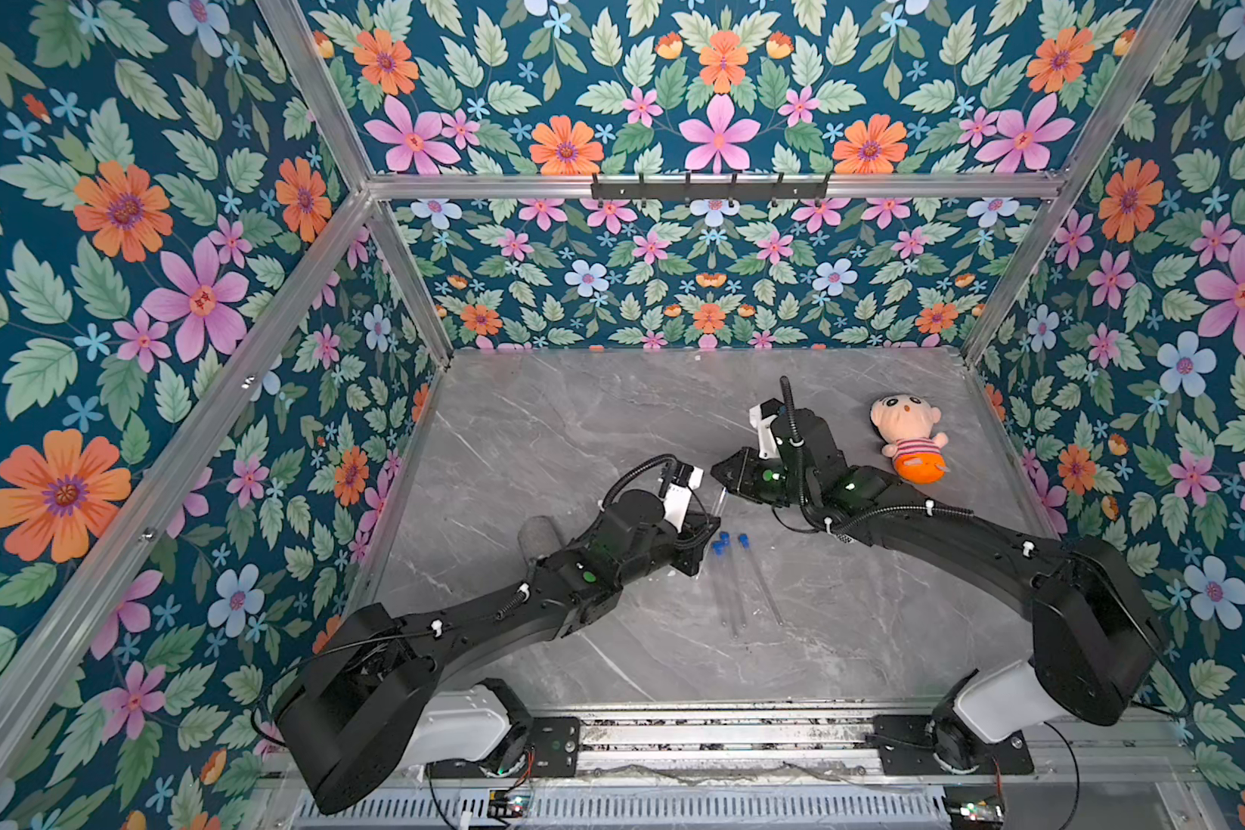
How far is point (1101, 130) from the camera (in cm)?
87.0
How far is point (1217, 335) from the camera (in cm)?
70.6
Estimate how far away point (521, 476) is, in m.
1.03
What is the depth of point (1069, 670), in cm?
44.9
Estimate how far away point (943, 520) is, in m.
0.55
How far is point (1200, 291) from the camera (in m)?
0.73
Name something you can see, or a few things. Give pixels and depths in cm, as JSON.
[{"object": "metal hook rail", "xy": [641, 190], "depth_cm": 93.9}]
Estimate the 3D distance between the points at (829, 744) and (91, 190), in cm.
105.6
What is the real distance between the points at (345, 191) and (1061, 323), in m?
1.26
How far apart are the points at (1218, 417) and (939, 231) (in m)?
0.52
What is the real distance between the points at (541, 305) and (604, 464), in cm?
37.8
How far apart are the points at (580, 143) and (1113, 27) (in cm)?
79.3
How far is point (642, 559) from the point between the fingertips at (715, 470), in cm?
20.9
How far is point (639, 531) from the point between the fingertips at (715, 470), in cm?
24.2
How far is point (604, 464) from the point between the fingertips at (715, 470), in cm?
28.5
